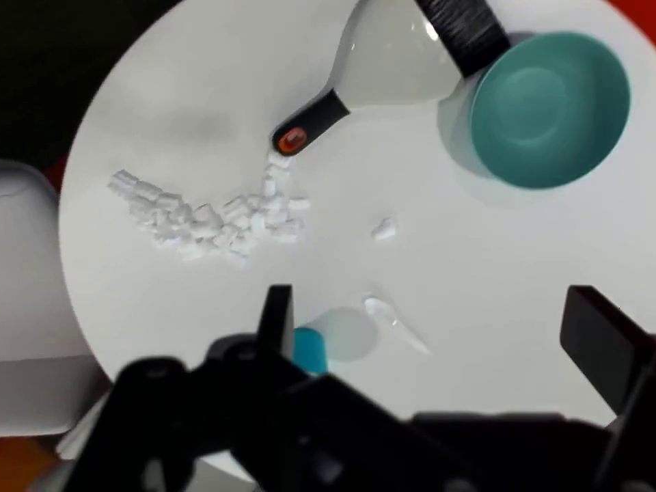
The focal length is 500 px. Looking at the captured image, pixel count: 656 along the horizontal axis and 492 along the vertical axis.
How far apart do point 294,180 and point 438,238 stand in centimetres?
21.1

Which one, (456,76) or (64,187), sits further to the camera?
(64,187)

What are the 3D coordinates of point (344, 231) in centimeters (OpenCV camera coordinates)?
(2.2, -2.0, 68.3)

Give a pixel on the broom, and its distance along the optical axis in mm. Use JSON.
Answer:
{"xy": [396, 61], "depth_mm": 566}

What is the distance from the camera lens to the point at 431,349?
0.769 m

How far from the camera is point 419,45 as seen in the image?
0.559 m

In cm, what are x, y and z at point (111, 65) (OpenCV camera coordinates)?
(-56.2, -46.9, 130.7)

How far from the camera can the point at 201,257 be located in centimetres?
70.5

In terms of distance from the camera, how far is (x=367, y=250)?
69.5 cm

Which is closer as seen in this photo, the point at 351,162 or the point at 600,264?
the point at 351,162

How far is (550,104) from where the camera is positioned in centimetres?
63.7

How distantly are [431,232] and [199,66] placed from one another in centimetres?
36.1

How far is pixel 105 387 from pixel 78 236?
1.986ft

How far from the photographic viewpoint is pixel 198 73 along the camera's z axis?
58.9cm

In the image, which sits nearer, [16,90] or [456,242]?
[456,242]

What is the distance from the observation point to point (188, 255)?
707 millimetres

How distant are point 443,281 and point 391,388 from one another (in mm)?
212

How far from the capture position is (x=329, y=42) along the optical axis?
574 millimetres
